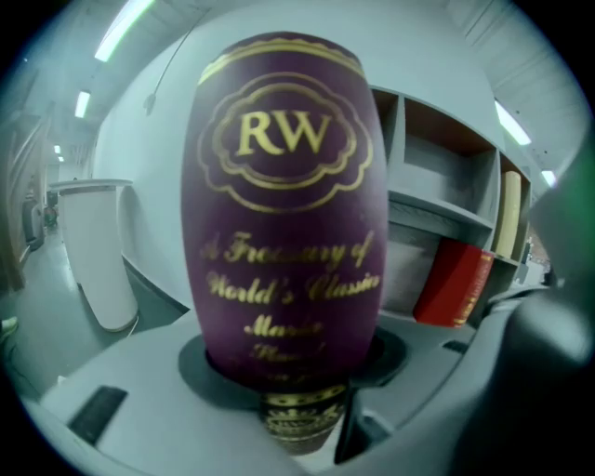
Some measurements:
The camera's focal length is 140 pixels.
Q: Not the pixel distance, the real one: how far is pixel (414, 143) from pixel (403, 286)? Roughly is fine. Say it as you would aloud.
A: four hundred thirty millimetres
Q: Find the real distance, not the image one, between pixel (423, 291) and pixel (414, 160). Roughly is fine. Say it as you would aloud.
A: four hundred three millimetres
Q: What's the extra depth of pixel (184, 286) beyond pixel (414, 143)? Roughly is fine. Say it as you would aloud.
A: three hundred twenty millimetres
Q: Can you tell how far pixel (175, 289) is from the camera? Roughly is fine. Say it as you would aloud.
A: six hundred thirty-four millimetres
